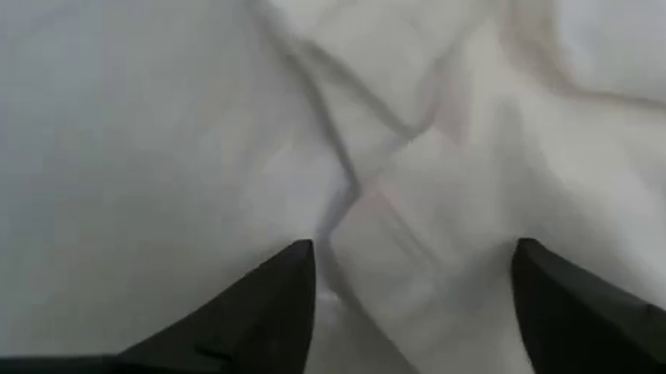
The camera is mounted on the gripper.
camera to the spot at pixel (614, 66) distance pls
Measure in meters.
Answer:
0.135
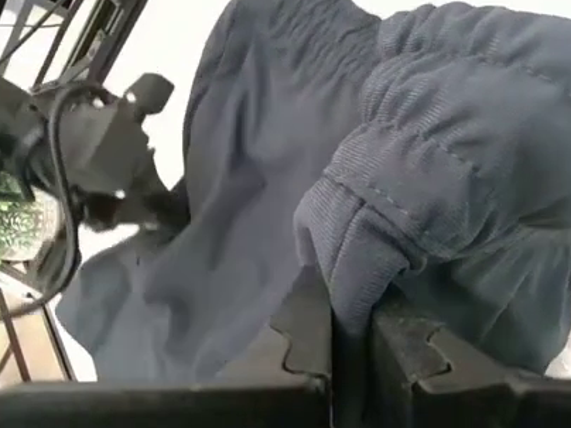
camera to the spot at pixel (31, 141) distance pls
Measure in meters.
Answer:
0.293
